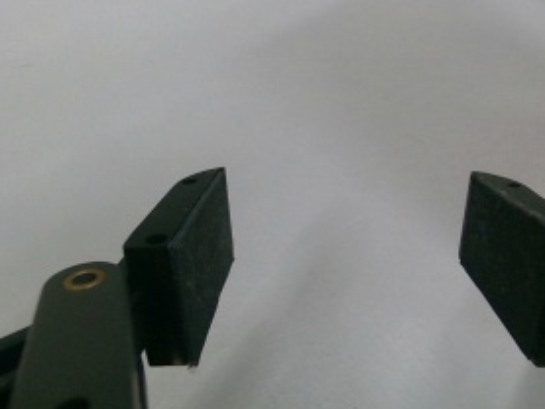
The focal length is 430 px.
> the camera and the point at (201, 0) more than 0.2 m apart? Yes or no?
yes
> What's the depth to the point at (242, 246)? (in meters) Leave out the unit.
0.165
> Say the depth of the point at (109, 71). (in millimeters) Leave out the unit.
225
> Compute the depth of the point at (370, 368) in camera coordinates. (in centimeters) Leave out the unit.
13.7
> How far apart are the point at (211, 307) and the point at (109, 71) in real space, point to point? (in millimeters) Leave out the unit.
173
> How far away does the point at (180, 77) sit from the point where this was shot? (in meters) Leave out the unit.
0.225
